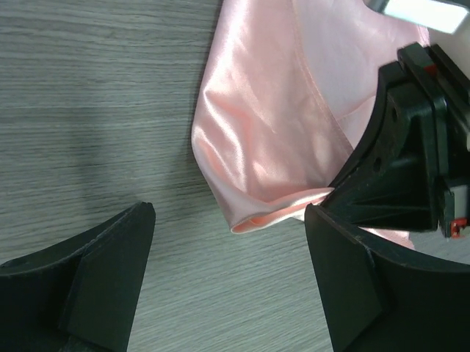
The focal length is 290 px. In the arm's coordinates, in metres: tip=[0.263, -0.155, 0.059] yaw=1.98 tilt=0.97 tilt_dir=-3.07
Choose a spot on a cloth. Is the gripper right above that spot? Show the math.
Cloth: at (286, 100)
Going straight down, the gripper lands at: (198, 205)
Offset right in the image ≈ 0.070 m
Offset up in the image ≈ 0.078 m
Image right, in the arm's axes = (cos(yaw), sin(yaw)) = (cos(1.98), sin(1.98)) = (-0.398, 0.917)
Image up, in the arm's axes = (-sin(yaw), cos(yaw)) = (-0.917, -0.398)
Move = offset right × image right + offset up × image up = 0.070 × (-0.398, 0.917) + 0.078 × (-0.917, -0.398) = (-0.099, 0.033) m
New position = tip + move = (0.263, -0.155) + (-0.099, 0.033) = (0.164, -0.122) m
Length of the move = √((-0.099)² + 0.033²) = 0.104 m
Lined up (within 0.02 m)? 0.104 ≥ 0.02, so no
